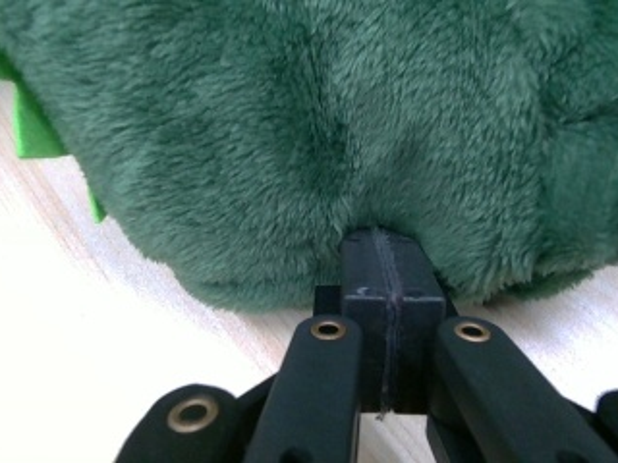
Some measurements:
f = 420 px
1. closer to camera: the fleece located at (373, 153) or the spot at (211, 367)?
fleece located at (373, 153)
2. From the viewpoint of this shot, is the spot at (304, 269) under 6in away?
yep
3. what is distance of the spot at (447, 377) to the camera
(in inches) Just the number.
2.5
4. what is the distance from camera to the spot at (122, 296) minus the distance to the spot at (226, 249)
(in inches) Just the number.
0.9
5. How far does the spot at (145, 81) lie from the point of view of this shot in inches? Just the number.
3.5
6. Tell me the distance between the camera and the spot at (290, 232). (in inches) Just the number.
4.0
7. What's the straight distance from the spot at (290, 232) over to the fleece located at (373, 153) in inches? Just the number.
1.1
